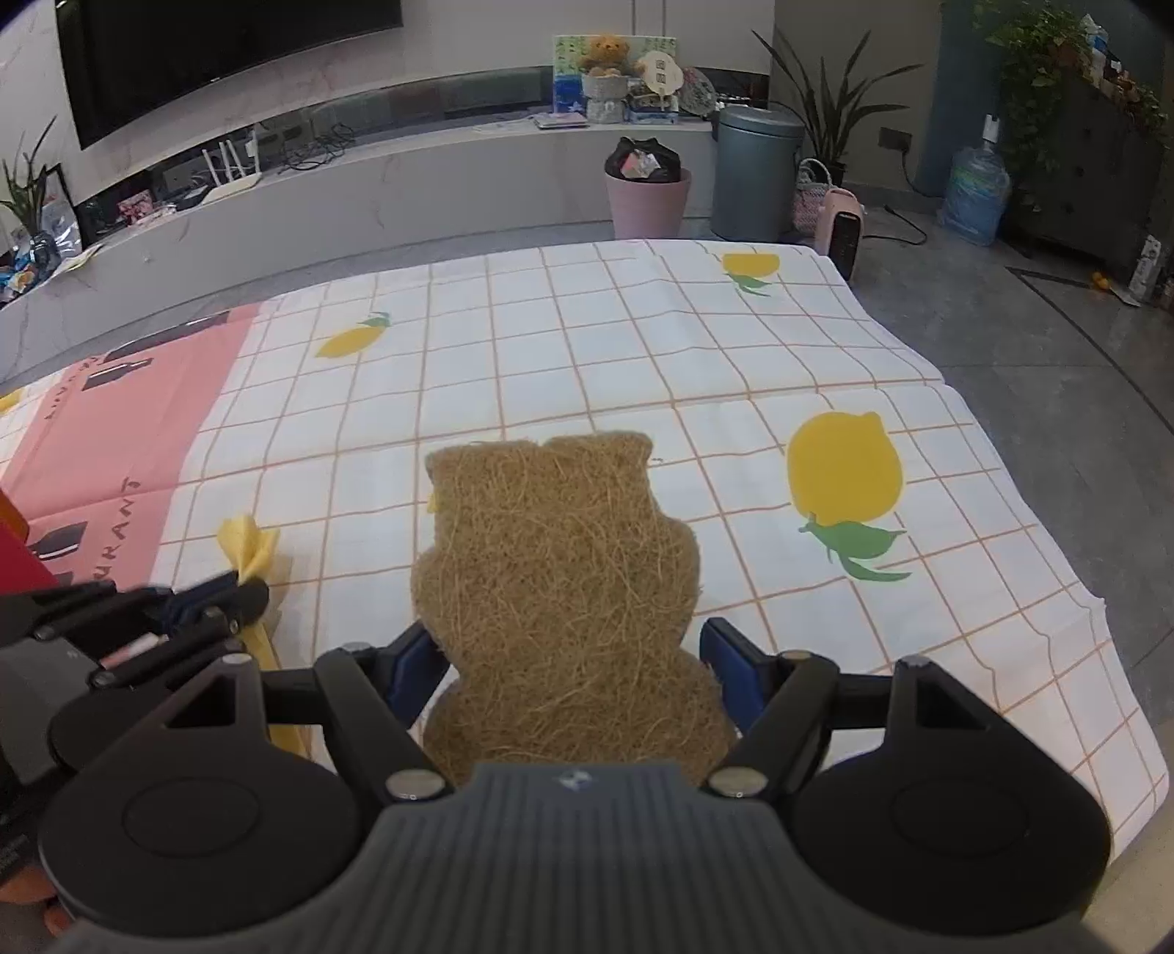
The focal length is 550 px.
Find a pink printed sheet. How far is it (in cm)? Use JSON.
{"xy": [124, 434], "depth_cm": 31.7}
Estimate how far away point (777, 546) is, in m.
0.243
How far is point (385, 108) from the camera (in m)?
1.327
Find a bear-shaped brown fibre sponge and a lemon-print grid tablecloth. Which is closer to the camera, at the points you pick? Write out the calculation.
Bear-shaped brown fibre sponge: at (551, 587), depth: about 11.8 cm
Lemon-print grid tablecloth: at (587, 330), depth: about 36.2 cm
Compare the depths: 11.8 < 36.2
Closer: bear-shaped brown fibre sponge
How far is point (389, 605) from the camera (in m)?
0.227
